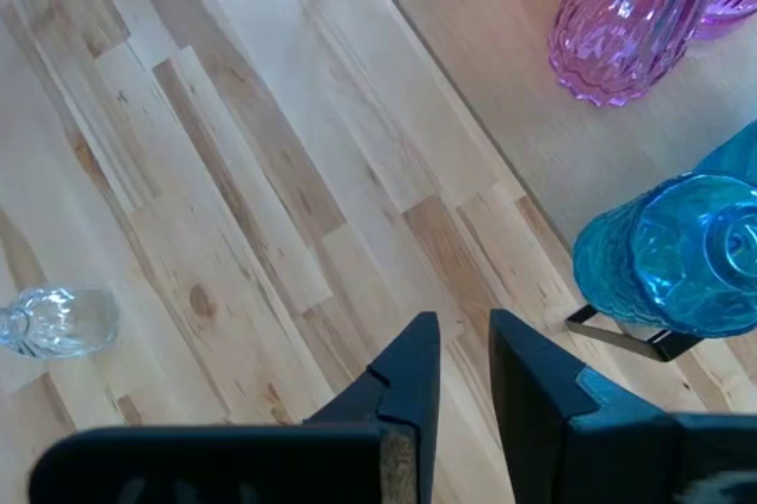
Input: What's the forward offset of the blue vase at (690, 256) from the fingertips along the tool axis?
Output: Approximately 4.4 centimeters.
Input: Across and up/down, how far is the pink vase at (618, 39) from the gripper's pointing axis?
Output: It's 8.5 centimeters to the right and 7.5 centimeters up in the gripper's frame.
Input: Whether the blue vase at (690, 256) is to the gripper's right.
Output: Yes.
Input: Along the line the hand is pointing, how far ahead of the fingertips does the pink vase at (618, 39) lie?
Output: 14.5 centimeters from the fingertips.
